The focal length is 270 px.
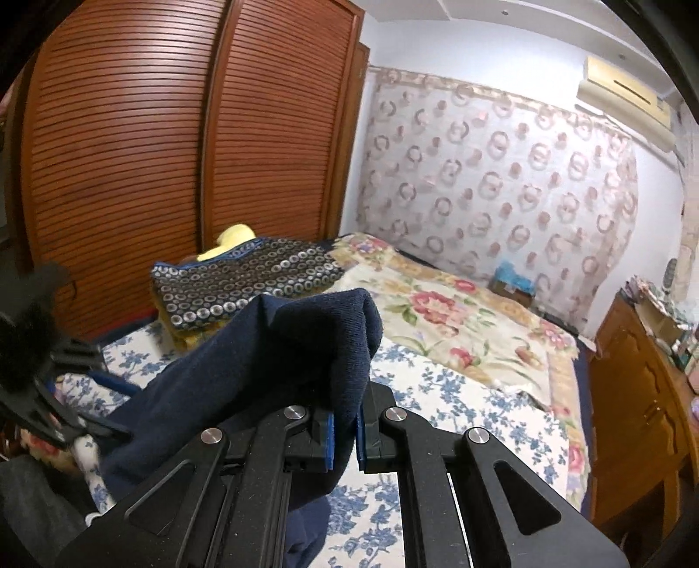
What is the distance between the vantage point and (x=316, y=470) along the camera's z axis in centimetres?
6.5

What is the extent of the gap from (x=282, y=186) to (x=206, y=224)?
0.389 metres

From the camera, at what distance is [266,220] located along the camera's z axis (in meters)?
1.119

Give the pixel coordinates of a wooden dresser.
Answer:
(634, 415)

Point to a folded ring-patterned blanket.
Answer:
(245, 280)

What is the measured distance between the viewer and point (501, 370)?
30.93 inches

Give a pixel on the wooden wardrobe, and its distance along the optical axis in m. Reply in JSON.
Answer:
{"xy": [175, 131], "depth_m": 0.643}

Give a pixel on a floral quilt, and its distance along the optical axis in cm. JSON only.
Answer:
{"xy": [459, 315], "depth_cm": 108.1}

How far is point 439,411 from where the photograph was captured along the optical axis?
32.4 centimetres

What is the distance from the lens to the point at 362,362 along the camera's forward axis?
0.077m

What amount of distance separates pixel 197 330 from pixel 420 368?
333mm

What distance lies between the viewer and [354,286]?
1.140 metres

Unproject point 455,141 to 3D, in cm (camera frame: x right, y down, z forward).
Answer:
(84.3, -110.0, 164.8)

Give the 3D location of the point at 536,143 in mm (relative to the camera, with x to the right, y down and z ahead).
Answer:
(1351, -1020, 1294)

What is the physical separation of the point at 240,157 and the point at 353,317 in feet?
3.300

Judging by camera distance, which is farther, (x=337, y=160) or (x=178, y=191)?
(x=337, y=160)

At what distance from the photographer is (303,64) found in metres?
0.839

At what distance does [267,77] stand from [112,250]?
2.721ft

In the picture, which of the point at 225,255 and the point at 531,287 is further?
the point at 531,287

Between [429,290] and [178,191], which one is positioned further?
[429,290]

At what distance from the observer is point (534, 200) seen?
1.466 metres
